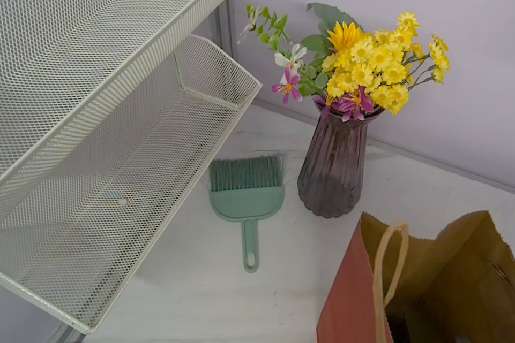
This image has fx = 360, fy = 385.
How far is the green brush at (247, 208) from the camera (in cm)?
59.6
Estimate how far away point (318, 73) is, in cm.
42.3
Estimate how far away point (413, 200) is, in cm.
60.4
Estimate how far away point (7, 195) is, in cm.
19.6
